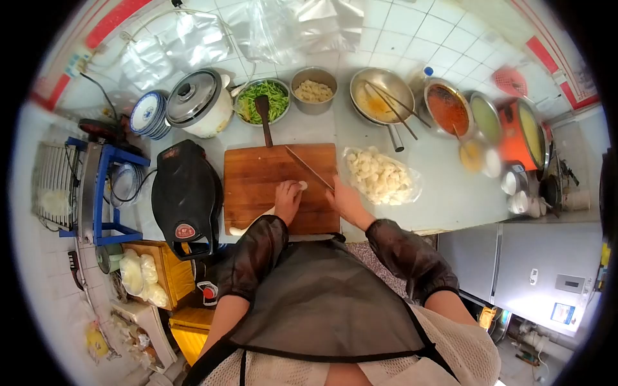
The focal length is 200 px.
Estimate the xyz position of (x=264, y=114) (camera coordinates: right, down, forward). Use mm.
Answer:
(-171, -283, 614)

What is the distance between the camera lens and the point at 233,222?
2.044ft

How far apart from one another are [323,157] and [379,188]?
0.687ft

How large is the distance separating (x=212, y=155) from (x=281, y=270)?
20.44 inches

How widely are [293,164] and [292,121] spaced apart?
16.4 cm

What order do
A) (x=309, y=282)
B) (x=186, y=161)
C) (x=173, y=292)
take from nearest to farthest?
(x=309, y=282)
(x=186, y=161)
(x=173, y=292)

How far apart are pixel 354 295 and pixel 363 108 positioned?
611 mm

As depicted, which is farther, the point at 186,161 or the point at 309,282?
the point at 186,161

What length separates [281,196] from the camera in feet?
1.83

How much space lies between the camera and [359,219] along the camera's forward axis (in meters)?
0.46

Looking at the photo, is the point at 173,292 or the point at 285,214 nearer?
the point at 285,214

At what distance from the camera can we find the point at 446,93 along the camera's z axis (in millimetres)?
597

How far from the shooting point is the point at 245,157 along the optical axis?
0.63 metres

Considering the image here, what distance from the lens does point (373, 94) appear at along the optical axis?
65.4cm

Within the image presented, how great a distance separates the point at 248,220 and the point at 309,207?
209 mm

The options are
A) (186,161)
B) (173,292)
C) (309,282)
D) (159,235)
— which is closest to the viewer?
(309,282)

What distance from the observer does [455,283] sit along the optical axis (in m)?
0.28

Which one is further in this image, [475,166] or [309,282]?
[475,166]

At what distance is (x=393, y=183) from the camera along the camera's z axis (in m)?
0.64

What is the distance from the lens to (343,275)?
1.074 feet

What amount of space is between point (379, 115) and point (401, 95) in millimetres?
118

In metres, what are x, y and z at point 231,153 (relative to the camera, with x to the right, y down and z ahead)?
(-0.289, -0.153, 0.630)

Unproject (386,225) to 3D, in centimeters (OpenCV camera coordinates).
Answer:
(15.7, 6.0, 41.3)
